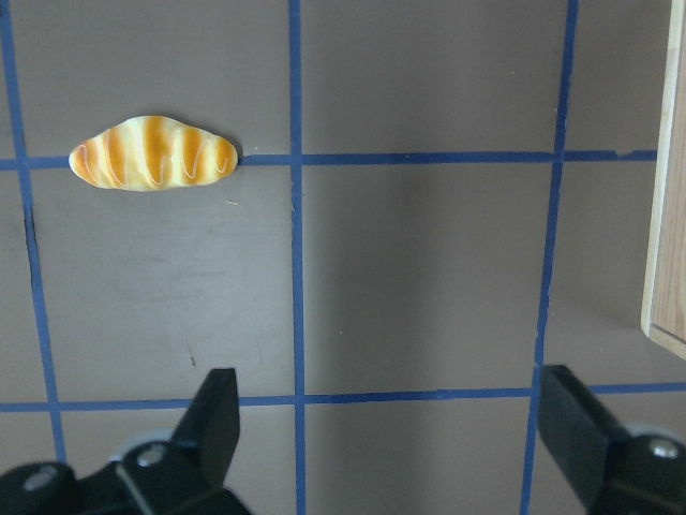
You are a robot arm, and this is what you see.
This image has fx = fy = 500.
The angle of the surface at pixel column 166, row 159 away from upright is 88 degrees.
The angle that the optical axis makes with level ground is 76 degrees.
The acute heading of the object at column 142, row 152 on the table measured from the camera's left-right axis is 0 degrees.
